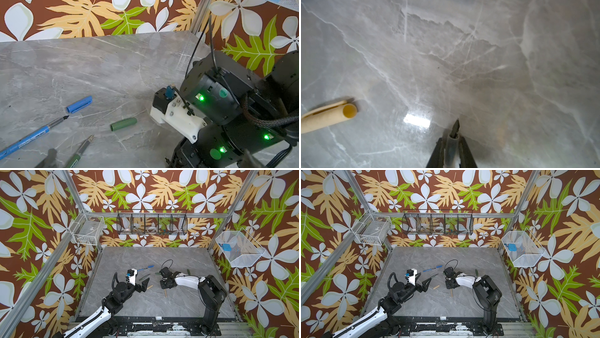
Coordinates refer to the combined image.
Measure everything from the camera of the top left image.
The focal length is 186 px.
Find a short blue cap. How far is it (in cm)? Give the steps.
Pixel: (80, 104)
Endpoints: (67, 111), (92, 99)
Span in the image = √((92 − 67)² + (111 − 99)²) = 28 px
Actual span ≈ 5.6 cm
Distance = focal length × actual span ÷ span in the image = 186 × 5.6 ÷ 28 = 37.2 cm
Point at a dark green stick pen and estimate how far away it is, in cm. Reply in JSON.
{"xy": [73, 163], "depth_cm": 30.4}
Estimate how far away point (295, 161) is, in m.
0.447
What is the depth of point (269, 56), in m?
0.690
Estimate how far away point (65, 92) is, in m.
0.425
